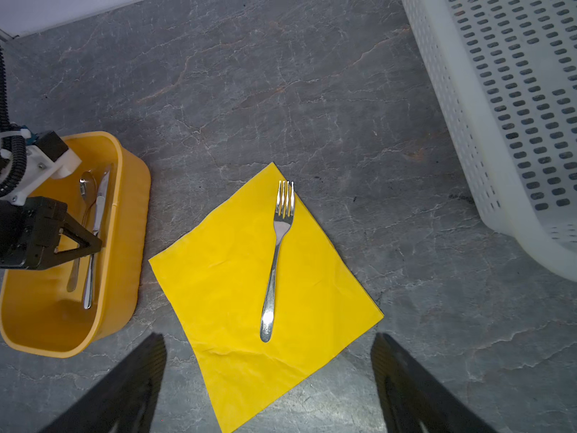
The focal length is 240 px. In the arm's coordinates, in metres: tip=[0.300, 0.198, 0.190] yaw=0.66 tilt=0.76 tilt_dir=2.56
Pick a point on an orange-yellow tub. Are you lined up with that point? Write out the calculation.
Orange-yellow tub: at (131, 209)
Going straight down, the gripper lands at: (313, 299)
Error right in the image ≈ -0.214 m
Error up in the image ≈ 0.098 m
Image right, in the arm's axes = (cos(yaw), sin(yaw)) = (cos(0.66), sin(0.66)) = (0.790, 0.613)
Image up, in the arm's axes = (-sin(yaw), cos(yaw)) = (-0.613, 0.790)
Move = error right * image right + error up * image up = -0.214 * (0.790, 0.613) + 0.098 * (-0.613, 0.790) = (-0.229, -0.054) m
New position = tip + move = (0.300, 0.198) + (-0.229, -0.054) = (0.071, 0.144) m
Length of the move = sqrt((-0.229)^2 + (-0.054)^2) = 0.235 m
Lined up (within 0.02 m)? 0.235 >= 0.02, so no
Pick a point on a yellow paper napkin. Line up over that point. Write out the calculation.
Yellow paper napkin: at (236, 300)
Going straight down, the gripper lands at: (313, 299)
Error right in the image ≈ -0.087 m
Error up in the image ≈ -0.003 m
Image right, in the arm's axes = (cos(yaw), sin(yaw)) = (cos(0.66), sin(0.66)) = (0.790, 0.613)
Image up, in the arm's axes = (-sin(yaw), cos(yaw)) = (-0.613, 0.790)
Move = error right * image right + error up * image up = -0.087 * (0.790, 0.613) + (-0.003) * (-0.613, 0.790) = (-0.067, -0.056) m
New position = tip + move = (0.300, 0.198) + (-0.067, -0.056) = (0.233, 0.142) m
Length of the move = sqrt((-0.067)^2 + (-0.056)^2) = 0.087 m
Already lined up (within 0.02 m)? 0.087 >= 0.02, so no
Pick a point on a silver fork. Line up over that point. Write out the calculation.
Silver fork: at (276, 262)
Going straight down, the gripper lands at: (313, 299)
Error right in the image ≈ -0.038 m
Error up in the image ≈ 0.036 m
Image right, in the arm's axes = (cos(yaw), sin(yaw)) = (cos(0.66), sin(0.66)) = (0.790, 0.613)
Image up, in the arm's axes = (-sin(yaw), cos(yaw)) = (-0.613, 0.790)
Move = error right * image right + error up * image up = -0.038 * (0.790, 0.613) + 0.036 * (-0.613, 0.790) = (-0.052, 0.005) m
New position = tip + move = (0.300, 0.198) + (-0.052, 0.005) = (0.248, 0.203) m
Length of the move = sqrt((-0.052)^2 + 0.005^2) = 0.052 m
Already lined up (within 0.02 m)? 0.052 >= 0.02, so no
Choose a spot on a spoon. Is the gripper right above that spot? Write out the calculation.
Spoon: at (87, 188)
Going straight down, the gripper lands at: (313, 299)
Error right in the image ≈ -0.324 m
Error up in the image ≈ 0.142 m
Image right, in the arm's axes = (cos(yaw), sin(yaw)) = (cos(0.66), sin(0.66)) = (0.790, 0.613)
Image up, in the arm's axes = (-sin(yaw), cos(yaw)) = (-0.613, 0.790)
Move = error right * image right + error up * image up = -0.324 * (0.790, 0.613) + 0.142 * (-0.613, 0.790) = (-0.343, -0.086) m
New position = tip + move = (0.300, 0.198) + (-0.343, -0.086) = (-0.043, 0.112) m
Length of the move = sqrt((-0.343)^2 + (-0.086)^2) = 0.354 m
Lined up (within 0.02 m)? 0.354 >= 0.02, so no
